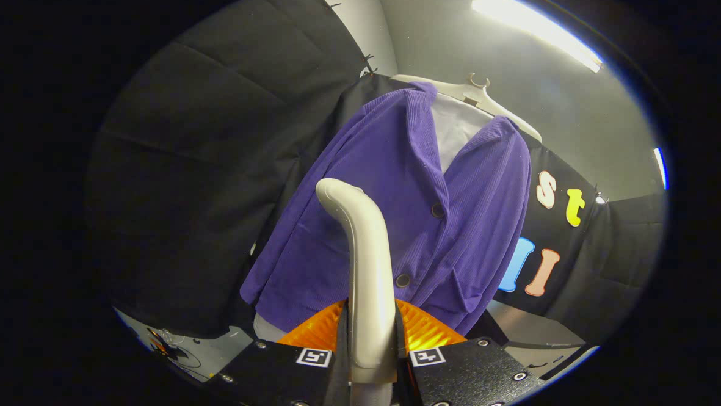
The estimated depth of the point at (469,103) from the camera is 0.327 m.
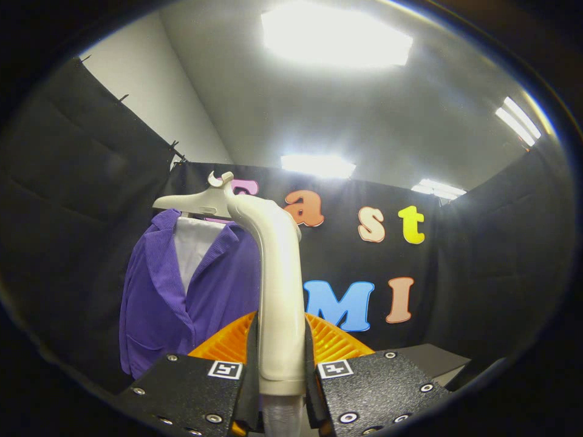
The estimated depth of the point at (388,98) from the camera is 1.666 m.
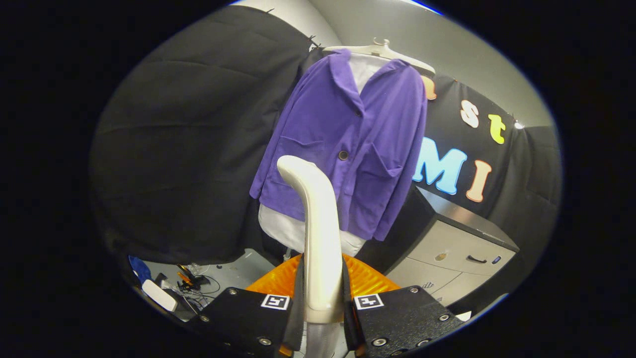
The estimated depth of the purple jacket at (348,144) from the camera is 0.346 m.
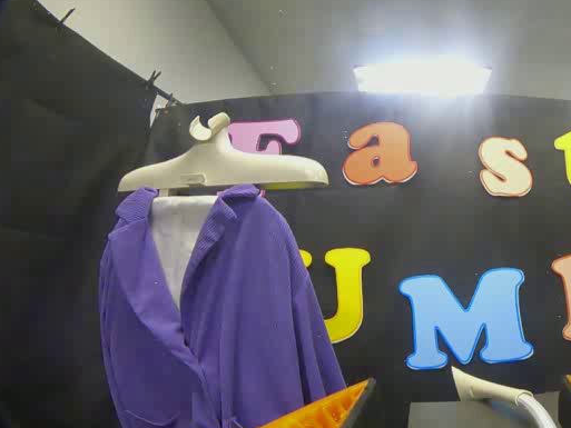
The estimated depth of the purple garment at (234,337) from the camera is 0.444 m.
